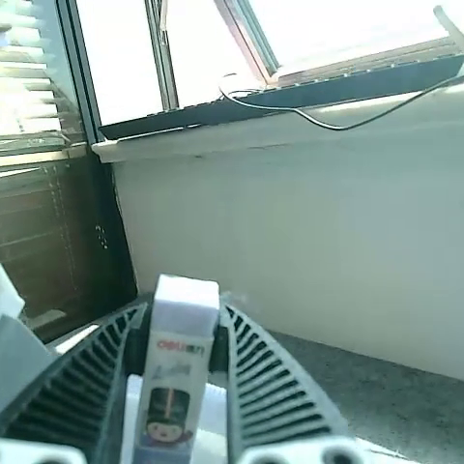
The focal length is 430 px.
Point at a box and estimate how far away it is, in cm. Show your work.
Pixel: (184, 320)
Edges: (144, 368), (206, 377)
Apparent size = √((206 − 144)² + (377 − 368)²) = 63 px
Real size ≈ 1.7 cm
Distance = focal length × real size / apparent size = 430 × 1.7 / 63 = 11.6 cm
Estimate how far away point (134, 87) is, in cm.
70.7
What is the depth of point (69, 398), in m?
0.087
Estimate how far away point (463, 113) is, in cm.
31.8
